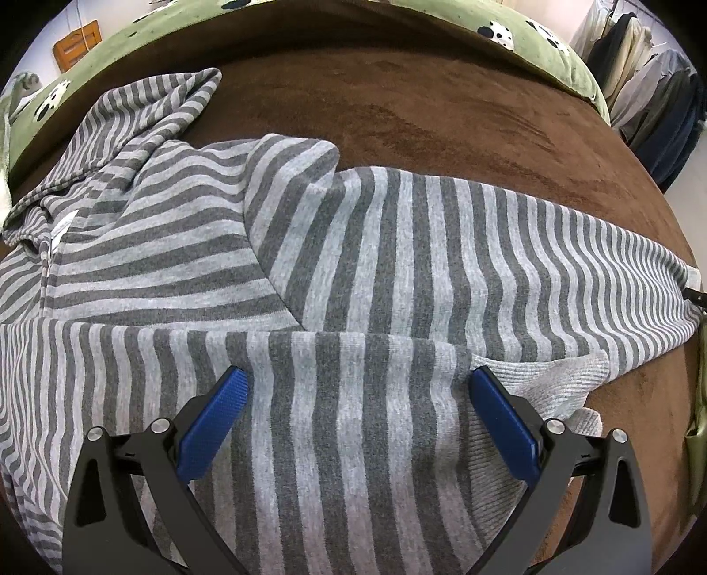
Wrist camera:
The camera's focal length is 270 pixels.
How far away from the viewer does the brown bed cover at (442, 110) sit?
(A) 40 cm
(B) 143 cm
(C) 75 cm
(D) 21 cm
(D)

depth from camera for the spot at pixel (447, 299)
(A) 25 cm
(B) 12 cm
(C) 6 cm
(B)

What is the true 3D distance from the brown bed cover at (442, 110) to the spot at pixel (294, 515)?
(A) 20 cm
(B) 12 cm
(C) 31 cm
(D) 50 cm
(C)

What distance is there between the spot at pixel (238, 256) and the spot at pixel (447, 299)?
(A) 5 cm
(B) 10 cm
(B)

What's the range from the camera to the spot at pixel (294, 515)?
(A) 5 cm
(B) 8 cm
(B)

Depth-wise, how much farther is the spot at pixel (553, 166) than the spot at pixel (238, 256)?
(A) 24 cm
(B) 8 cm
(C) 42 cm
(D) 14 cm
(B)

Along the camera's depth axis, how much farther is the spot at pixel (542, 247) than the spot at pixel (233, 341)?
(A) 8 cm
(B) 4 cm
(B)

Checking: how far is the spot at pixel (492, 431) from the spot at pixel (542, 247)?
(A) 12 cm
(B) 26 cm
(A)

